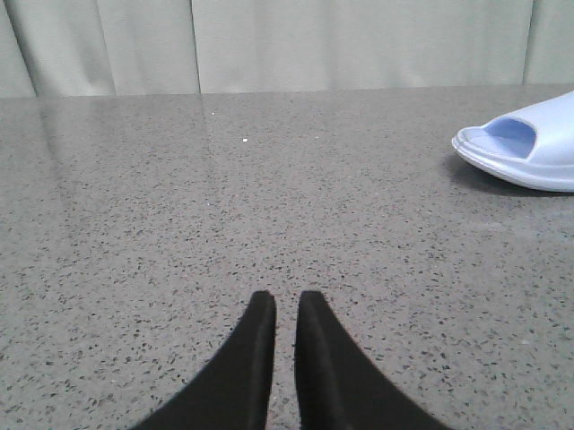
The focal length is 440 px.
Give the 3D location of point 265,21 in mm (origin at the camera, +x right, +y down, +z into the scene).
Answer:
(-28, -225, 570)

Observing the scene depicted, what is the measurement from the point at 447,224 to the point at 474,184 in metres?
0.068

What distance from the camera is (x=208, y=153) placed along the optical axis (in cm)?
41.8

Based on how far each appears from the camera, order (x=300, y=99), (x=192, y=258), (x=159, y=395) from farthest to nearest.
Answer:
1. (x=300, y=99)
2. (x=192, y=258)
3. (x=159, y=395)

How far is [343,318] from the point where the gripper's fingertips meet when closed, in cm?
10.8

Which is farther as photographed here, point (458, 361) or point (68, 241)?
point (68, 241)

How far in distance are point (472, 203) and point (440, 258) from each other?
7.6 cm

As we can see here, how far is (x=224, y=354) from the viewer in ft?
0.265

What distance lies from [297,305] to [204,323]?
47mm

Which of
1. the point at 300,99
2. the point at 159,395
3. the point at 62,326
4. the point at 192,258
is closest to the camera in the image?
the point at 159,395

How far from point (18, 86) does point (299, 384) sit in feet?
2.257

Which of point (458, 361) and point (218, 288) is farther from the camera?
point (218, 288)

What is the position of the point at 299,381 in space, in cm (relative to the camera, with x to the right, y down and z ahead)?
(0.3, 4.2, 10.2)

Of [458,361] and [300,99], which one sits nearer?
[458,361]

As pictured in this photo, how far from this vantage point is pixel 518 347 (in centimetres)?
19.8

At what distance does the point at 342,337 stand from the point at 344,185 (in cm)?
26.2

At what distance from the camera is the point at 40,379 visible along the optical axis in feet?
0.630

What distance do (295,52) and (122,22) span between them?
22.6 centimetres

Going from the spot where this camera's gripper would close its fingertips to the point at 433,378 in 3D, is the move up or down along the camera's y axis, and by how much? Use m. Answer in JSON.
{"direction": "down", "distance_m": 0.042}

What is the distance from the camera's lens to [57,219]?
1.031 ft

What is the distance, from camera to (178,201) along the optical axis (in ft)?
1.094

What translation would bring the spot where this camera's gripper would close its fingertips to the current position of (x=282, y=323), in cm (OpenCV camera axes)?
(-0.2, 2.9, 9.9)

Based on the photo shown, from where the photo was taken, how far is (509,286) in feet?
0.769

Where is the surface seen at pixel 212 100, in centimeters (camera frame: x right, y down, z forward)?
(-10.0, -12.8, 58.5)

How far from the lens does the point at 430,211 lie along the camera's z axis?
12.03 inches

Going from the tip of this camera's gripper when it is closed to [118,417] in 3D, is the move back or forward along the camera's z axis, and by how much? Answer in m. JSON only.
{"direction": "forward", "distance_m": 0.058}

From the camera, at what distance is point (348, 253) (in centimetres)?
26.5
